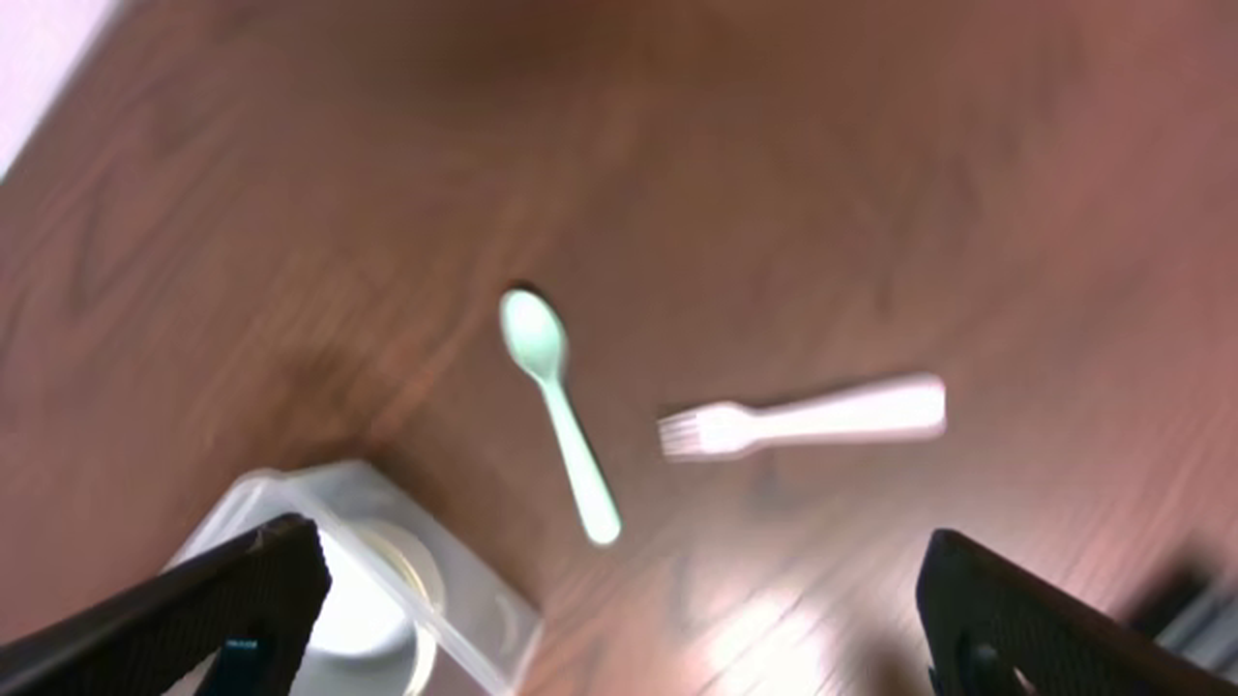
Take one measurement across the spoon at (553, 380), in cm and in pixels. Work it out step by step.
Physical size ≈ 16.1 cm
Edge pixels: (515, 290), (618, 534)
Size in pixels = √((618 - 515)² + (534 - 290)²) = 265 px
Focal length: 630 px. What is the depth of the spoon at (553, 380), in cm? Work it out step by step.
Depth = focal length · physical size / size in pixels = 630 · 16.1 / 265 = 38.3 cm
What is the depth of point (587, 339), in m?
0.382
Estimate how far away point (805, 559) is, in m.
0.366
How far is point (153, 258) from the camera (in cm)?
43.3
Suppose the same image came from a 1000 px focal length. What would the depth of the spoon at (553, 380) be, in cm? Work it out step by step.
Depth = focal length · physical size / size in pixels = 1000 · 16.1 / 265 = 60.8 cm
